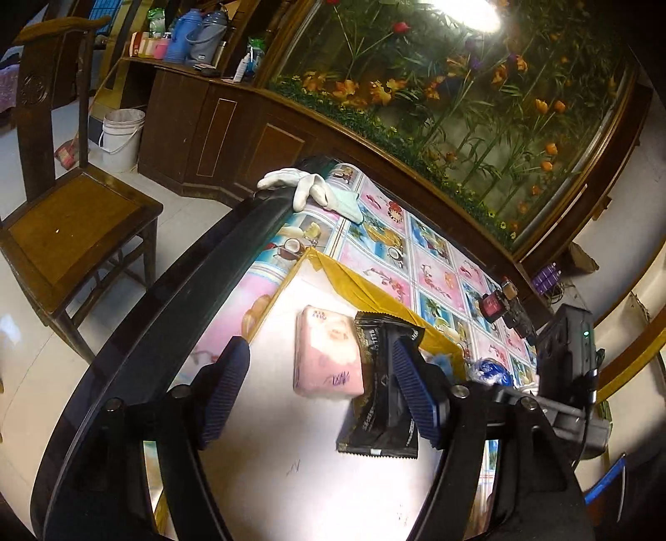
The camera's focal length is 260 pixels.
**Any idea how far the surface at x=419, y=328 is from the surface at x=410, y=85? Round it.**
Straight line: 48 inches.

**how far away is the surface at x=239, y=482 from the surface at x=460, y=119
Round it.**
58 inches or so.

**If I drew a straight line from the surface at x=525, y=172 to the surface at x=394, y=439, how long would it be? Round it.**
I'd say 62 inches.

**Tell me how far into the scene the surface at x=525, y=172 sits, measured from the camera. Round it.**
Somewhere near 41 inches.

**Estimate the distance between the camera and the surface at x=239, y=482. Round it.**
That's 5 inches.

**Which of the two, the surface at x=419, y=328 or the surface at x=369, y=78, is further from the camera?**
The surface at x=369, y=78, by depth.

